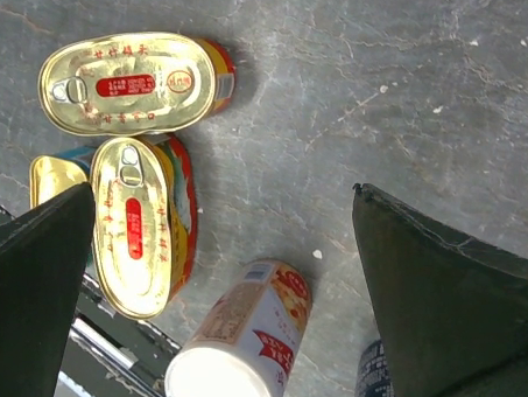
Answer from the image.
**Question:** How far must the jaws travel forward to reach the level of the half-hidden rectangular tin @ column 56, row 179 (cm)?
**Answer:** 12.3 centimetres ahead.

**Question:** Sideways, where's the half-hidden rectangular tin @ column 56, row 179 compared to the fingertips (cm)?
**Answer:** Approximately 13.0 centimetres to the left.

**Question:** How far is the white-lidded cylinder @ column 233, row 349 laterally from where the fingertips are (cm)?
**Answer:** Around 0.5 centimetres to the right.

